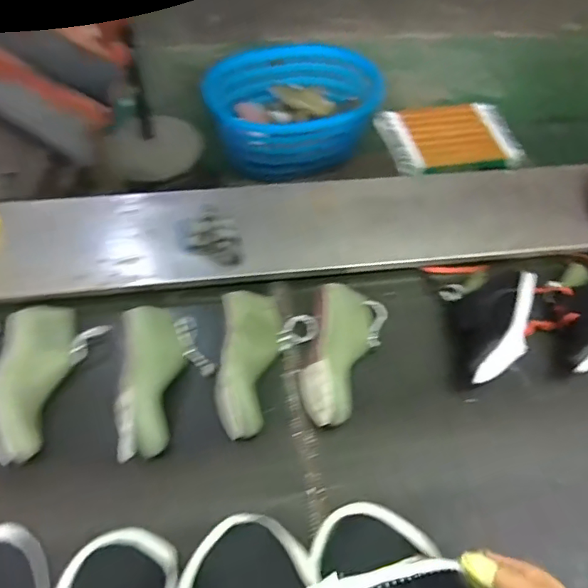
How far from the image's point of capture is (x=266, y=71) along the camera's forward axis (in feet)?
6.11

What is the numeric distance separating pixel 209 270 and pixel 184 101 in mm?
1397

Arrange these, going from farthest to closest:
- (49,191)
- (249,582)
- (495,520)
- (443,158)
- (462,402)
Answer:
(443,158)
(49,191)
(462,402)
(495,520)
(249,582)

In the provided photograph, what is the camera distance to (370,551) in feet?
2.16

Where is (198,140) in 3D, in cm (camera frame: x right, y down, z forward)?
(-38.2, -61.7, 203.6)

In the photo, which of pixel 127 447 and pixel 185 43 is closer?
pixel 127 447

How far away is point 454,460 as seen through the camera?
2.432ft

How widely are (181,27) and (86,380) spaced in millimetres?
2288

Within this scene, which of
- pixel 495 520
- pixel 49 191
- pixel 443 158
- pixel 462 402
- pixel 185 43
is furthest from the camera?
pixel 185 43

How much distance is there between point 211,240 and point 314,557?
52.0 cm

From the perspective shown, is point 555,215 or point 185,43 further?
point 185,43

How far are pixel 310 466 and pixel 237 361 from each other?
0.19 m

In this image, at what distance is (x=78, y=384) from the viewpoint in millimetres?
761

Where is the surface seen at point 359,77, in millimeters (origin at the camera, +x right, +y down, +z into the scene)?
(244, -800, 1873)

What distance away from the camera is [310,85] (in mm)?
1892

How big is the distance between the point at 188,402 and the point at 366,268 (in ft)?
1.30

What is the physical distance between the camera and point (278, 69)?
1.86 metres

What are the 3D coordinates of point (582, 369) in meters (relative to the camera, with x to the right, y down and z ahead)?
(0.452, 0.119, 0.791)

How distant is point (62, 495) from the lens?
72.4 cm

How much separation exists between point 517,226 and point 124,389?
0.79 metres

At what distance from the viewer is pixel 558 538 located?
2.297ft

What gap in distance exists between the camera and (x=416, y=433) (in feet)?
2.48

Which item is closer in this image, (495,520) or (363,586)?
(363,586)
